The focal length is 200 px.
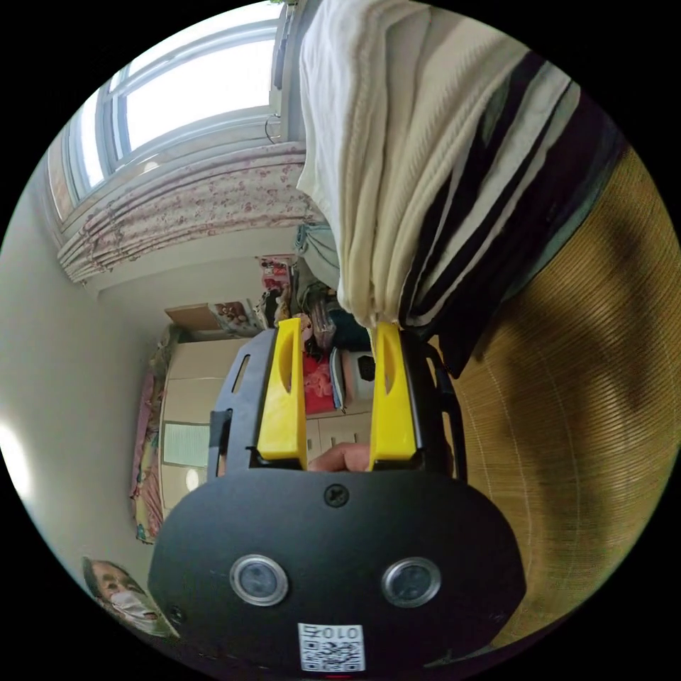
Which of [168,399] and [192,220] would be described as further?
[168,399]

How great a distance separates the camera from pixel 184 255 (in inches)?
55.39

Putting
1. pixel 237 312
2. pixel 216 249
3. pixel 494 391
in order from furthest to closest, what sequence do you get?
pixel 237 312 → pixel 216 249 → pixel 494 391

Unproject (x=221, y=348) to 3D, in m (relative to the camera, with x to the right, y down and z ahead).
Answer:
(-1.557, -0.009, 2.284)

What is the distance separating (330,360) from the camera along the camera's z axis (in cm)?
171.6

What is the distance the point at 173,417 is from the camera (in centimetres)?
177.4

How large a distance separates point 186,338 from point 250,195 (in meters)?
2.350

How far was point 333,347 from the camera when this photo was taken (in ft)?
5.898

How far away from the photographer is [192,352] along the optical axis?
7.227ft

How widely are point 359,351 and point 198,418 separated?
6.341ft

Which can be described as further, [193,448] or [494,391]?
[193,448]

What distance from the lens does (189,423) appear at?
1.787 m

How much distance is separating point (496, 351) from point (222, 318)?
2.834 metres

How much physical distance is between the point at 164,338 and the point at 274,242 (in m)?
2.026

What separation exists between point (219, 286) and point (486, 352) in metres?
2.433

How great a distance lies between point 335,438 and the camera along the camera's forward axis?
1.938 metres

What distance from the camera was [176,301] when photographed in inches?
76.31

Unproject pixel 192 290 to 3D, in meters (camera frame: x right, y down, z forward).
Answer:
(-1.758, -0.680, 1.887)

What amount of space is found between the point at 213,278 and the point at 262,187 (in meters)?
1.208

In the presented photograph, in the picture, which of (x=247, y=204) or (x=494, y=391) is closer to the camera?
(x=494, y=391)

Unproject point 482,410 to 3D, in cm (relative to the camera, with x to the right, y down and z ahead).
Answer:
(17.2, 7.6, 20.9)

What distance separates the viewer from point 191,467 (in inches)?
61.58

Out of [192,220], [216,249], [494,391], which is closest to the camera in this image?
[494,391]
